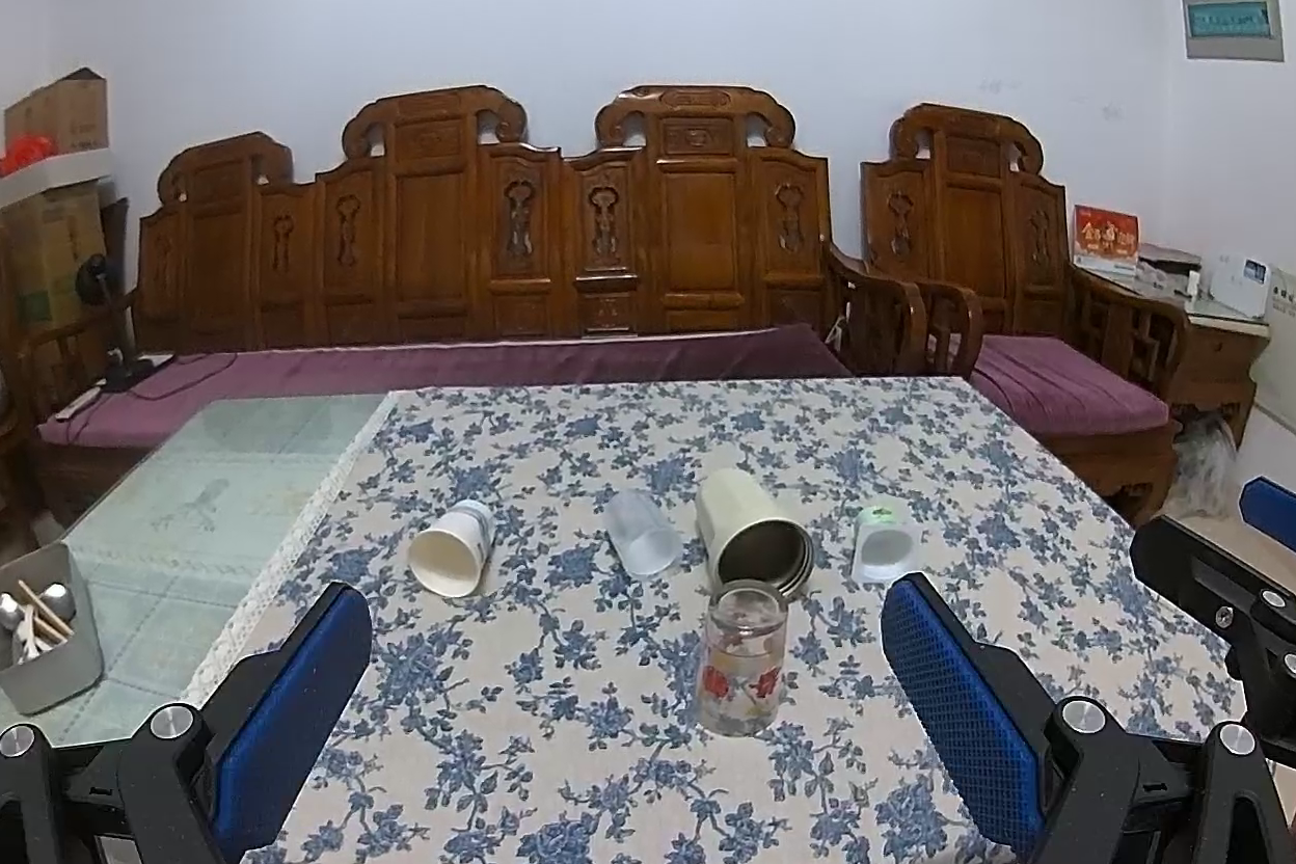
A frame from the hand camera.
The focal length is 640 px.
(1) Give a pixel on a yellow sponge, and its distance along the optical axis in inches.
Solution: I don't see any yellow sponge in this image.
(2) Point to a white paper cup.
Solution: [450, 547]
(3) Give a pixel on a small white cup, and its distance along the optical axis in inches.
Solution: [885, 544], 21.8 inches
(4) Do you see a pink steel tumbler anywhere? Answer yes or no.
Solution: no
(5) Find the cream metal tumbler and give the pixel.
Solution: [752, 533]
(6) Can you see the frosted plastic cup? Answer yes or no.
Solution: yes
